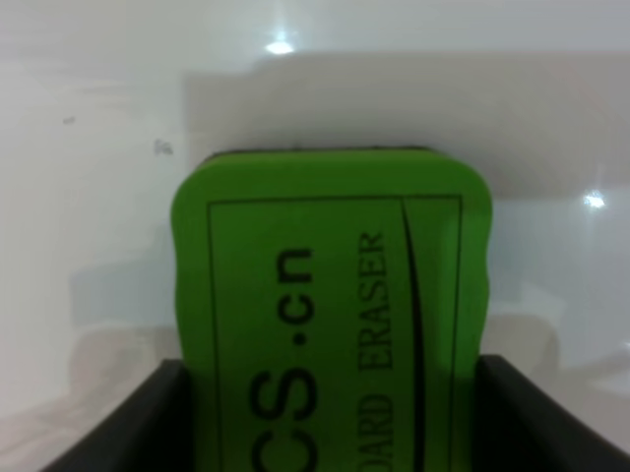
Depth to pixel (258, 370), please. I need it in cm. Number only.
10.8
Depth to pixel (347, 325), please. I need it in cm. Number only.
10.7
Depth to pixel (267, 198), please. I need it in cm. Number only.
10.3
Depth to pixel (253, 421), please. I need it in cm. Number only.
11.0
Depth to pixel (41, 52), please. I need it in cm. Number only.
12.4
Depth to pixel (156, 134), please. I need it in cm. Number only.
13.2
